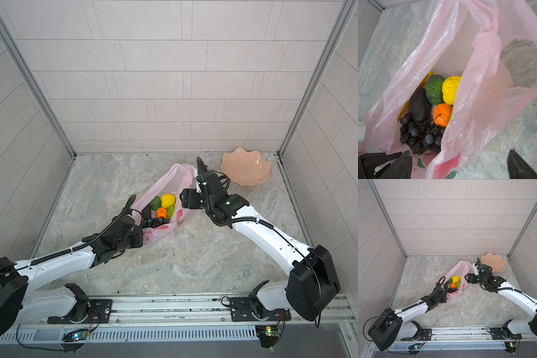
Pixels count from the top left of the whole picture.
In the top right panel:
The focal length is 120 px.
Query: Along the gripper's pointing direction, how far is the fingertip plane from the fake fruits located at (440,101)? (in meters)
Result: About 0.197 meters
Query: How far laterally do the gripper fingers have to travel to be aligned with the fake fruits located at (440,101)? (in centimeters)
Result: Left by 4.0 centimeters
